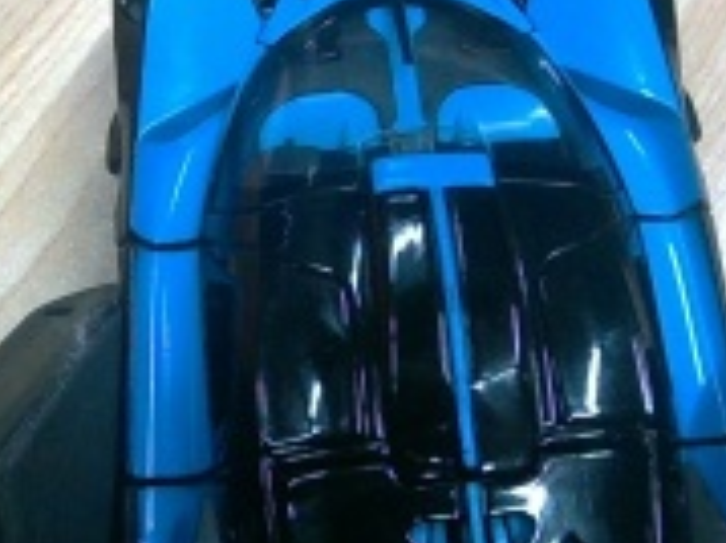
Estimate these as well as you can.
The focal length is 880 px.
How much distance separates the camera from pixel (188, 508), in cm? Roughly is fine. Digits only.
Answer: 7
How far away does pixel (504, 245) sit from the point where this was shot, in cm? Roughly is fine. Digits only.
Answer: 8
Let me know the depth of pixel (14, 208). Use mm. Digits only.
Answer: 119
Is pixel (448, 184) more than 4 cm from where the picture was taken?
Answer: Yes.
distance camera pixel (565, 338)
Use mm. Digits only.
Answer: 76
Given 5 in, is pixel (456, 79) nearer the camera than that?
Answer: Yes.
